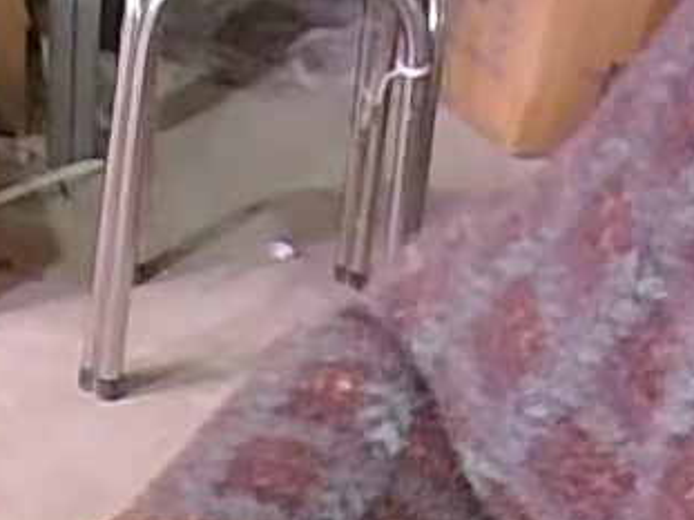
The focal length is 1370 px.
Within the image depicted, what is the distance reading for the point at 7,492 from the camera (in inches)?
46.21

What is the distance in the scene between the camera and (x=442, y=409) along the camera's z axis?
0.31 metres

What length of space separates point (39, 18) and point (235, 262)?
409 mm

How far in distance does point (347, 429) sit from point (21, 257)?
1261 mm

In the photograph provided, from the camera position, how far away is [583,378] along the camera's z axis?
26.8 cm

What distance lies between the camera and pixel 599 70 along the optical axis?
193.0 centimetres

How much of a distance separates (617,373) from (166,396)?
1105 millimetres

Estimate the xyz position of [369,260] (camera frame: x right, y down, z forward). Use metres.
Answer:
(0.024, 0.000, 1.561)

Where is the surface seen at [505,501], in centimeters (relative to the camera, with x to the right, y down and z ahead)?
(3.4, 5.2, 29.9)

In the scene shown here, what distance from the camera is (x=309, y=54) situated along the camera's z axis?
2031 millimetres

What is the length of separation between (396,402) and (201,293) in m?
1.21

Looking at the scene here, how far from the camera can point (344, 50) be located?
6.645 ft

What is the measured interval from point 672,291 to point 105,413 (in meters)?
1.09

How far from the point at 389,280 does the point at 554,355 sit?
93 mm

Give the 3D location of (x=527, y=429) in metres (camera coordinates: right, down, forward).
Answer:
(0.037, 0.035, 0.285)

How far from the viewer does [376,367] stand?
326 mm

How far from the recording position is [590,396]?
0.27 metres

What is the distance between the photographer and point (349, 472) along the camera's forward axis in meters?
0.30
